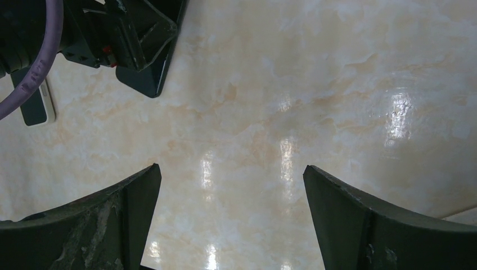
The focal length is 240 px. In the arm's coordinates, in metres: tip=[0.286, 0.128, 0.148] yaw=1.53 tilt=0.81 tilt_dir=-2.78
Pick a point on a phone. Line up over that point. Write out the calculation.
Phone: pixel (37, 108)
Where the gripper would land: (280, 139)
Offset right in the image ≈ -0.405 m
Offset up in the image ≈ 0.032 m
Image right, in the arm's axes = (cos(yaw), sin(yaw)) = (cos(1.53), sin(1.53)) = (0.041, 0.999)
Image up, in the arm's axes = (-sin(yaw), cos(yaw)) = (-0.999, 0.041)
Move = offset right × image right + offset up × image up = -0.405 × (0.041, 0.999) + 0.032 × (-0.999, 0.041) = (-0.049, -0.403) m
Target = tip + move = (0.286, 0.128) + (-0.049, -0.403) = (0.237, -0.275) m
Length of the move = √((-0.049)² + (-0.403)²) = 0.406 m
Lined up already (within 0.02 m)? 0.406 ≥ 0.02, so no
